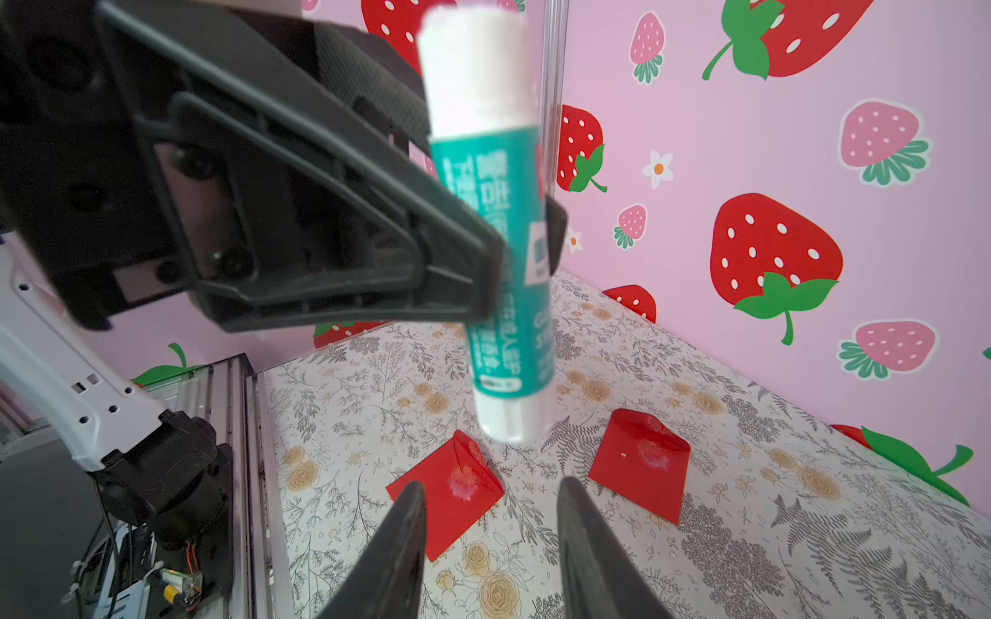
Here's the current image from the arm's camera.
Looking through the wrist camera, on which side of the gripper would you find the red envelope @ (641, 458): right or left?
right
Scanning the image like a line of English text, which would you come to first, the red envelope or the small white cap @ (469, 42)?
the small white cap
